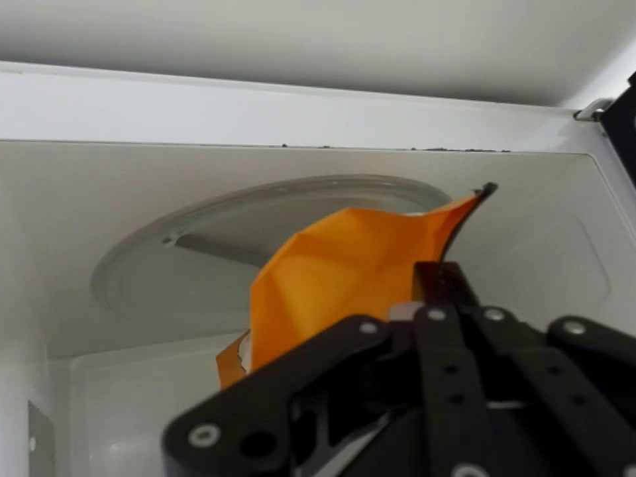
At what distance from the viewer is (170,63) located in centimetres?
24.8

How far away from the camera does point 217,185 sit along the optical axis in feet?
0.874

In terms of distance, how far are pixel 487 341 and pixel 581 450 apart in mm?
42

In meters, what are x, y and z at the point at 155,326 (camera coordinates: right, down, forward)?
(-0.139, 0.076, 0.427)

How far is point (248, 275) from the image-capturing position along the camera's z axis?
393 millimetres

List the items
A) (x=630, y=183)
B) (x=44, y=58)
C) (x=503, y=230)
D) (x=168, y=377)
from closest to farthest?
(x=44, y=58)
(x=630, y=183)
(x=503, y=230)
(x=168, y=377)

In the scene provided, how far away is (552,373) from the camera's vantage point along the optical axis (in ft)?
0.305

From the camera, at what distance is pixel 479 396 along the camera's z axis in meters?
0.088

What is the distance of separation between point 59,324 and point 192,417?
324 mm

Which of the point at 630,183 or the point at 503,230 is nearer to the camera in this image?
the point at 630,183

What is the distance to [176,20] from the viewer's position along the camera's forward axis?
8.92 inches

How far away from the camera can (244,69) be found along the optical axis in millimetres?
262

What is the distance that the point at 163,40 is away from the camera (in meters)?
0.235

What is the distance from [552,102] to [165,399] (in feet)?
1.355

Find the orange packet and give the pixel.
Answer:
(336, 271)

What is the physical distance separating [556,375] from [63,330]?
375 millimetres

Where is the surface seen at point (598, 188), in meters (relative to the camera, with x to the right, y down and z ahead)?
(0.201, -0.036, 0.337)
